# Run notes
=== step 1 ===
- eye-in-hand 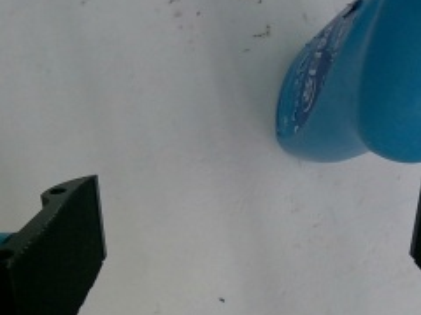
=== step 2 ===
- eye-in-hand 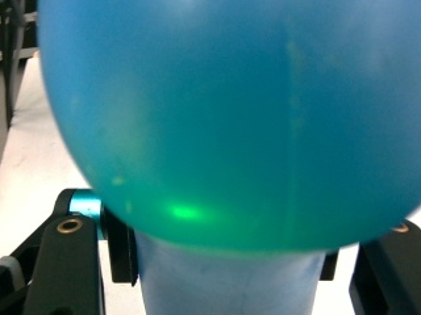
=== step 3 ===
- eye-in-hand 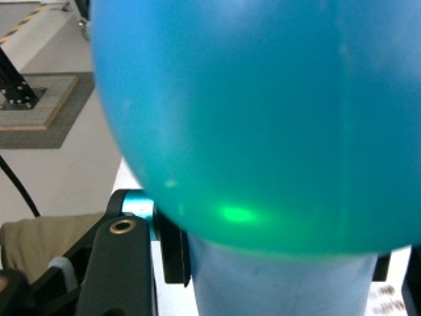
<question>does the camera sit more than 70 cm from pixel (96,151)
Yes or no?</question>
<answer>Yes.</answer>
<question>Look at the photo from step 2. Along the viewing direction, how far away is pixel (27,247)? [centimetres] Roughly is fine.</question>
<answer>Approx. 7 cm.</answer>
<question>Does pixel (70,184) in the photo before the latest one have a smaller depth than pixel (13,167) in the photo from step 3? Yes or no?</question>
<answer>Yes.</answer>
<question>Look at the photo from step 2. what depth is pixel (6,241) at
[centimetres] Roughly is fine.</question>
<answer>Approx. 25 cm.</answer>
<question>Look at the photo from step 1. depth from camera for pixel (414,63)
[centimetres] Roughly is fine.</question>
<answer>Approx. 12 cm.</answer>
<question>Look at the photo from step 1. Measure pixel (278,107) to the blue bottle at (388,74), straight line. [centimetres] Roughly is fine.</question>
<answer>Approx. 15 cm.</answer>
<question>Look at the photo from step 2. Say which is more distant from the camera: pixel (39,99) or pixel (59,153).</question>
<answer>Pixel (39,99).</answer>
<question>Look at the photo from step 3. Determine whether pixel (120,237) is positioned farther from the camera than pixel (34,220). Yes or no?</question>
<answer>No.</answer>
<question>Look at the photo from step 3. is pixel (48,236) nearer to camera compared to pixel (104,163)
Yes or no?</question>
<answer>Yes.</answer>
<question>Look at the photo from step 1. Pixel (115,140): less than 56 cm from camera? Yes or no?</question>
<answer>Yes.</answer>
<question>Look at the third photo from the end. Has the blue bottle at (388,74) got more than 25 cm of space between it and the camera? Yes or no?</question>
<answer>No.</answer>
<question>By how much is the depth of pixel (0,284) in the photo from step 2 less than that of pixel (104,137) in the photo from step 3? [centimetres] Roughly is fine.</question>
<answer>133 cm.</answer>
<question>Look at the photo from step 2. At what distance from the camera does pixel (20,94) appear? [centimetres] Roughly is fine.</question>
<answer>Approx. 42 cm.</answer>
